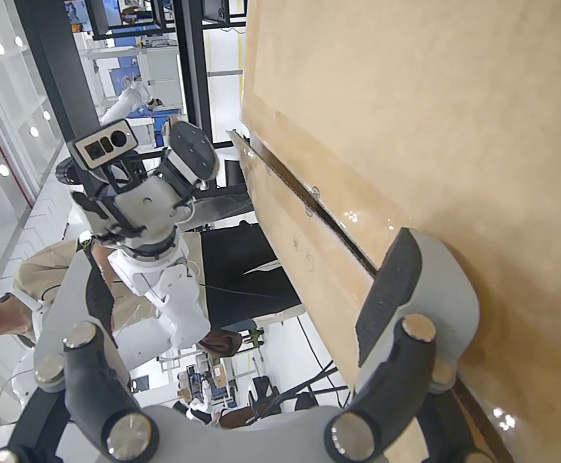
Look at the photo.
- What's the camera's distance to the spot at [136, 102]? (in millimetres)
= 1660
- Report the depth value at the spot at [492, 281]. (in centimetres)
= 8.3
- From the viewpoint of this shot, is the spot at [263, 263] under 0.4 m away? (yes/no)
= no
